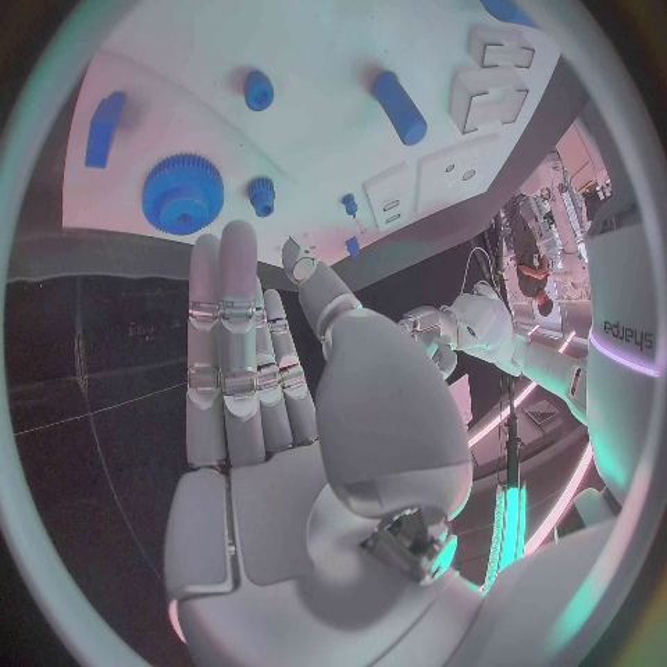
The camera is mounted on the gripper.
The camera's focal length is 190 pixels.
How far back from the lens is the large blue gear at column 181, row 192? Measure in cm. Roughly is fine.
9 cm
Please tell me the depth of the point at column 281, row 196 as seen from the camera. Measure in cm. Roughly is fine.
16 cm
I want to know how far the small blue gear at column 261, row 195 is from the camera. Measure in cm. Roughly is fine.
13 cm
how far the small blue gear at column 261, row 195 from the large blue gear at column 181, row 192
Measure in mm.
62 mm
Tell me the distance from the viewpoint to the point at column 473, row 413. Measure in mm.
1058 mm
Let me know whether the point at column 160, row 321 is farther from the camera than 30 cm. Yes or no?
Yes
